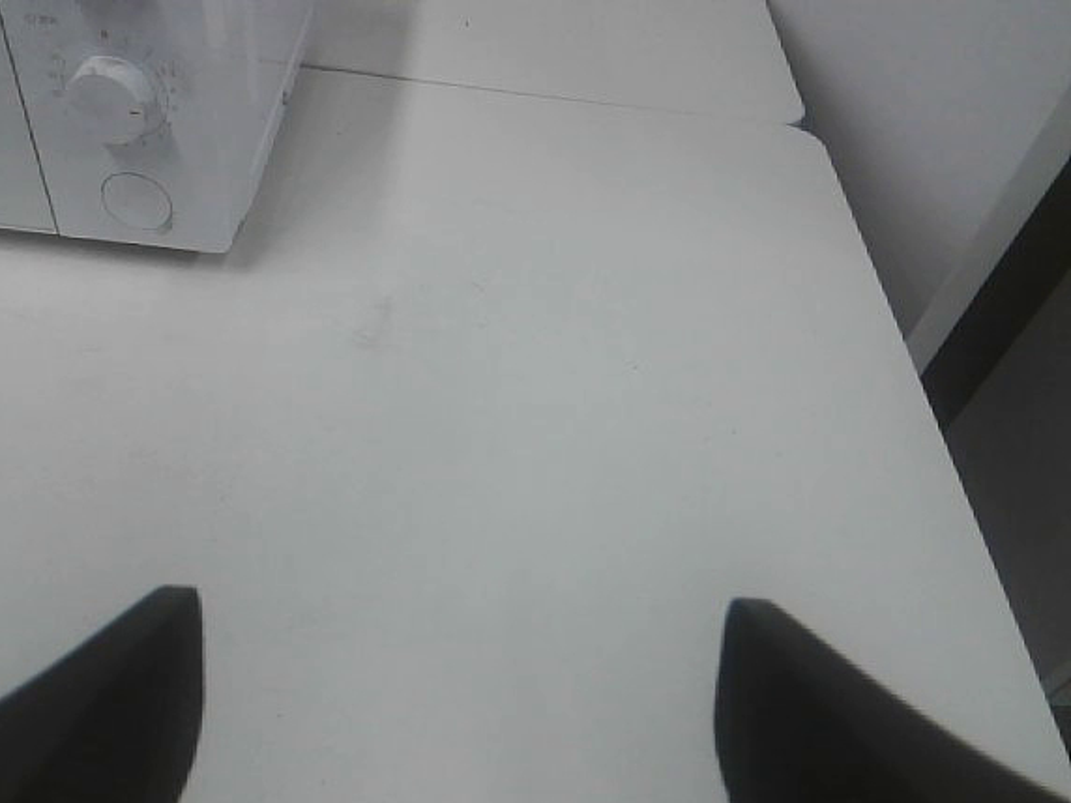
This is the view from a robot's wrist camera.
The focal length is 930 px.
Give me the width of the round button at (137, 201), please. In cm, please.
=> It measures about 3.4 cm.
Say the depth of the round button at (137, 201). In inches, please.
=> I'd estimate 19.4 in.
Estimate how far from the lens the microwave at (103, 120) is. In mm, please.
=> The depth is 441 mm.
